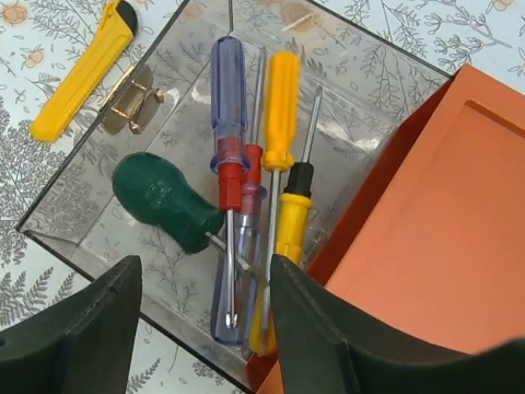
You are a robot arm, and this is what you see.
How far must I push the gripper forward so the fingertips line up with the green handle? (Unit: inches) Round it.
3 in
Does the green handle sit on the left-hand side of the gripper in this picture? Return a boolean.
True
Give me the depth of the orange box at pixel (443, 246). (Unit: inches) Round it.
6 in
Estimate how far the orange box sits to the left or right of the gripper tips. (Unit: inches) Round it.
4 in to the right
For alignment with the gold latch, would you move the gripper left or right?
Left
What is the projected distance from the fingertips to the gold latch along the approach direction? (Unit: inches) Round it.
4 in
